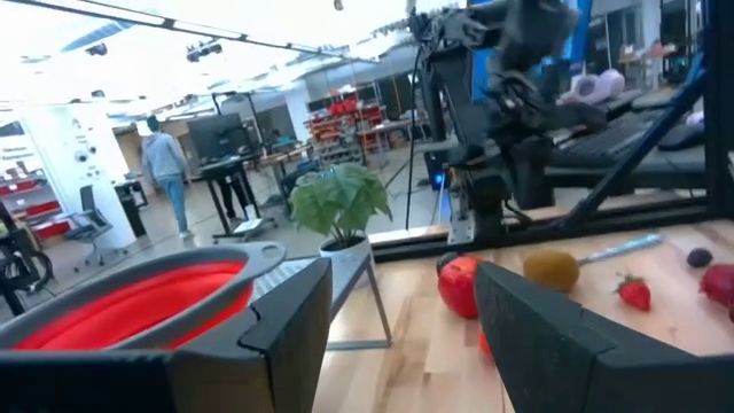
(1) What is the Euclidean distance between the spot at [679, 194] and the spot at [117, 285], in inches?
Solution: Straight line: 35.3in.
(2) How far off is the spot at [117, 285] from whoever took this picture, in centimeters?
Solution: Close to 35.0cm.
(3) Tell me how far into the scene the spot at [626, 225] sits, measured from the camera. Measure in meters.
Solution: It's 0.628m away.
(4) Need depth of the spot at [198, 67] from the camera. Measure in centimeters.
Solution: 492.1cm, roughly.
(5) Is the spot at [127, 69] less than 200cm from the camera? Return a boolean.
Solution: False
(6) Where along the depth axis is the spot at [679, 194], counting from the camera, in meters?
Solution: 0.691m.
